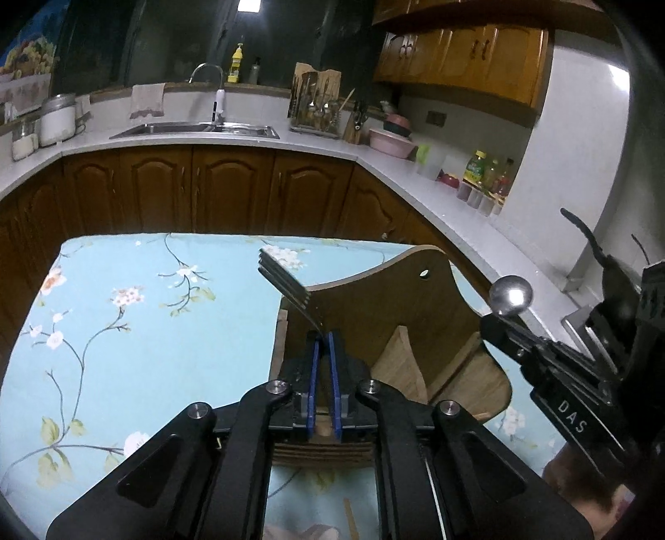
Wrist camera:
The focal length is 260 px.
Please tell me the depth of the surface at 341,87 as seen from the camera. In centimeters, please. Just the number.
137.0

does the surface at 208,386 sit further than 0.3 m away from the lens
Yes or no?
No.

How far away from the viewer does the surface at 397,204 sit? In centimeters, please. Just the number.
79.8

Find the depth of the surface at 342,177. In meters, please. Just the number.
1.124

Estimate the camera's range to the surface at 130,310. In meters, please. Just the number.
0.247

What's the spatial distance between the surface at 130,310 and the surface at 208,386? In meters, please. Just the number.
0.142

